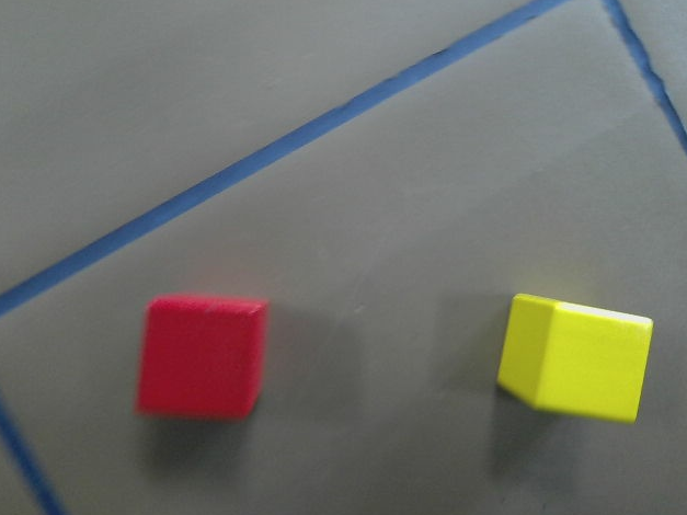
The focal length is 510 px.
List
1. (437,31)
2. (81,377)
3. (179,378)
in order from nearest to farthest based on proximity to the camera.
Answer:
(179,378)
(81,377)
(437,31)

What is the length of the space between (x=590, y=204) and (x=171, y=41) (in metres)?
0.249

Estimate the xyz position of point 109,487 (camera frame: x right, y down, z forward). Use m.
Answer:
(-0.122, 0.120, 0.265)

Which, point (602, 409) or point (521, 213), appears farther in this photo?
point (521, 213)

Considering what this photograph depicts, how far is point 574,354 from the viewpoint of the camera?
0.236 metres

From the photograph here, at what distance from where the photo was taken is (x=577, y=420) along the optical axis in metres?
0.284

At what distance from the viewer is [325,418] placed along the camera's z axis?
0.274m

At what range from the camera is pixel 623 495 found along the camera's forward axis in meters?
0.285

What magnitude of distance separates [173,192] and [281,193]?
5.7 cm

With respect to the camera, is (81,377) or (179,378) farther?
(81,377)

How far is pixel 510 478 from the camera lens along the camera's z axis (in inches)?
11.03

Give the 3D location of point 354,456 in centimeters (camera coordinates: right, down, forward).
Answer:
(0.6, 10.7, 27.5)

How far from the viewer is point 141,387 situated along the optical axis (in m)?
0.222

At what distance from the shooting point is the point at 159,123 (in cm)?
27.4

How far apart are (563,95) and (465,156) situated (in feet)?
0.223

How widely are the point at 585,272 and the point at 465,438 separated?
0.115 meters

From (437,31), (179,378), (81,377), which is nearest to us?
(179,378)

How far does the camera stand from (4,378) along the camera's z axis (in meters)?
0.264

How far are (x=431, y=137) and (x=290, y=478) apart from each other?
0.201m

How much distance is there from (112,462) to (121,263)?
10.4 centimetres

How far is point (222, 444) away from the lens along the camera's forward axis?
270mm

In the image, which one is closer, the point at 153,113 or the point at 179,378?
the point at 179,378

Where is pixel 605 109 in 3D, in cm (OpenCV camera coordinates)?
(15.0, -8.5, 29.2)
